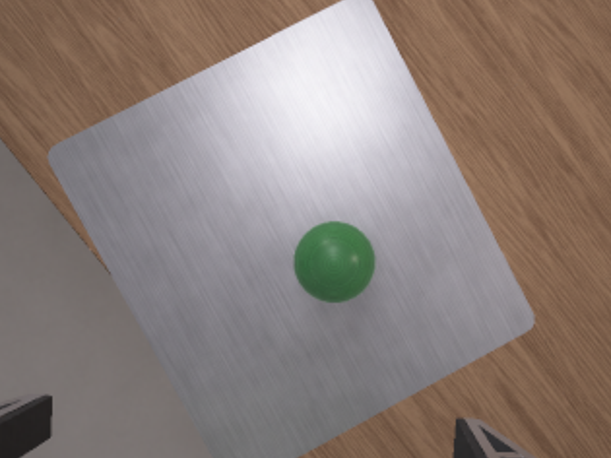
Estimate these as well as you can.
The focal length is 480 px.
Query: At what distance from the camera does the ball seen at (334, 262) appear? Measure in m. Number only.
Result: 0.387
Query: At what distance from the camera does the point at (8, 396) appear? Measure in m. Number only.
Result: 1.328
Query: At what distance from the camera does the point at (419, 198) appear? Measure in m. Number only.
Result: 0.454
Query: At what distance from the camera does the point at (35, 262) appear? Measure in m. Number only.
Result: 1.332
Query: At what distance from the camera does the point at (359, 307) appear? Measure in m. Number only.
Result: 0.456
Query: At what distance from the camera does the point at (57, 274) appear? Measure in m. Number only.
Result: 1.327
